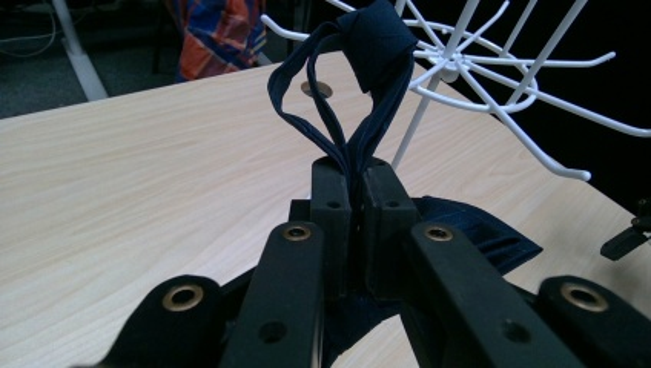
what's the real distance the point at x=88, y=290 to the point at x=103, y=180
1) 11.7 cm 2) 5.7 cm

1)

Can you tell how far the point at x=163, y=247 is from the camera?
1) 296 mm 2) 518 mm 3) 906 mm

1)

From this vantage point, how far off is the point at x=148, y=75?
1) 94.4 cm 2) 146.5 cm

2)

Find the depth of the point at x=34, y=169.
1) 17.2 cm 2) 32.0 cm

2)

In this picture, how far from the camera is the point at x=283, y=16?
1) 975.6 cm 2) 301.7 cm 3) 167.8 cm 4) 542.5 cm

3)

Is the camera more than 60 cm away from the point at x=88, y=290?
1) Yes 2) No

2)

